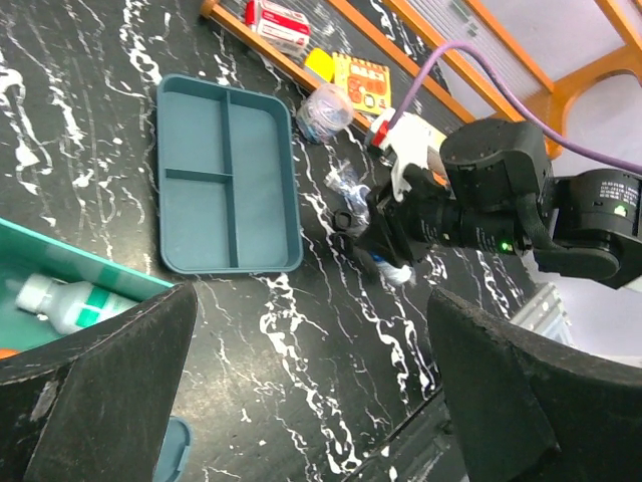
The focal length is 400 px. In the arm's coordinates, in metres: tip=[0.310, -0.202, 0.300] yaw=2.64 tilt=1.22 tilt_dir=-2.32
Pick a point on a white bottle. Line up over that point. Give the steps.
White bottle: at (74, 306)
Spot straight below the gripper: (149, 329)
Gap right in the picture ≈ -0.066 m
Gap up in the picture ≈ 0.013 m
Picture right, in the arm's axes = (cos(yaw), sin(yaw)) = (cos(2.64), sin(2.64)) = (-0.877, 0.481)
Picture up, in the arm's axes = (-sin(yaw), cos(yaw)) = (-0.481, -0.877)
Move = gap right * picture right + gap up * picture up = -0.066 * (-0.877, 0.481) + 0.013 * (-0.481, -0.877) = (0.052, -0.043) m
Goal = tip + move = (0.310, -0.202) + (0.052, -0.043) = (0.362, -0.245) m
Length of the move = sqrt(0.052^2 + (-0.043)^2) = 0.067 m
Lined up before the move (within 0.02 m)? 0.067 >= 0.02, so no
